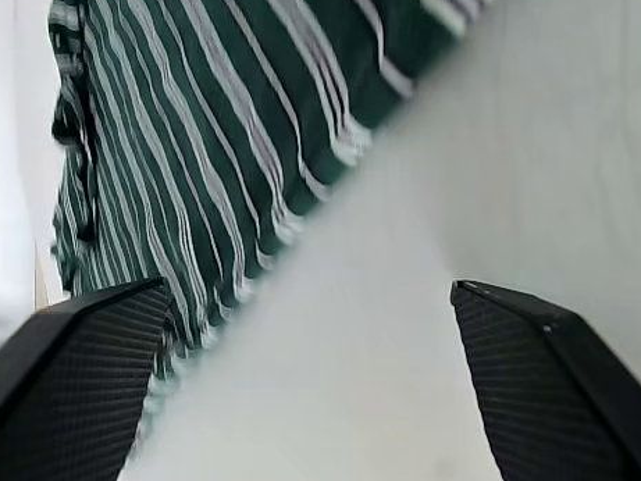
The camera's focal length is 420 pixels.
Prompt: quick q: the spot at pixel column 220, row 237 farther from cam than the spot at pixel column 266, row 155? (Y/N)
Response: Y

Prompt: How far is the spot at pixel column 131, row 257 from me, looking through this camera? Answer in metres.
Response: 0.309 m

Prompt: How far off is the spot at pixel column 405, row 45 from whoever took this picture? Answer in metres.
Response: 0.111 m

Prompt: Please compare the spot at pixel column 166, row 98 and the spot at pixel column 637, row 111 and say which is nearer to the camera.
Response: The spot at pixel column 637, row 111

Prompt: Distance of the spot at pixel column 166, row 98 relative to the spot at pixel column 637, row 111? Answer in metres.
Response: 0.204 m

Prompt: Could you estimate how far the spot at pixel column 71, row 160 is from the camera? Answer in metres.
Response: 0.381 m

